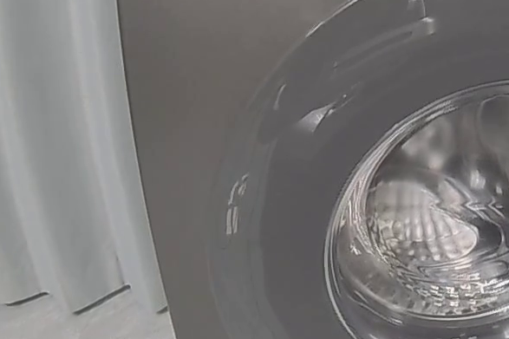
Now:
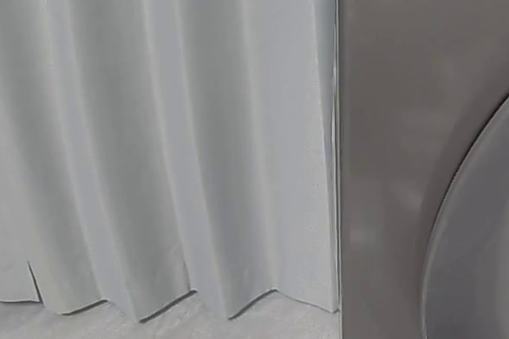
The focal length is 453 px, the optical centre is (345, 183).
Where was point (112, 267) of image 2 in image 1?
[48, 258]
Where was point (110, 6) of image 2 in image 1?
[38, 12]
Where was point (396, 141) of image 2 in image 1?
[182, 136]
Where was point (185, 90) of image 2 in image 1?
[104, 90]
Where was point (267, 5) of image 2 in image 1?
hidden
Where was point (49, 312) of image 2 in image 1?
out of view
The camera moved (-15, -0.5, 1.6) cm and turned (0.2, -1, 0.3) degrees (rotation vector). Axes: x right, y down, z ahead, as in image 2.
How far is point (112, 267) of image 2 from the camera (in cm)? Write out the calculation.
Same point in image 1: (48, 258)
Lens distortion: too large to triangulate
Estimated depth ≈ 88.3 cm
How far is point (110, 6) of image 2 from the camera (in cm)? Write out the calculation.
Same point in image 1: (38, 12)
Lens distortion: too large to triangulate
Estimated depth ≈ 71.3 cm
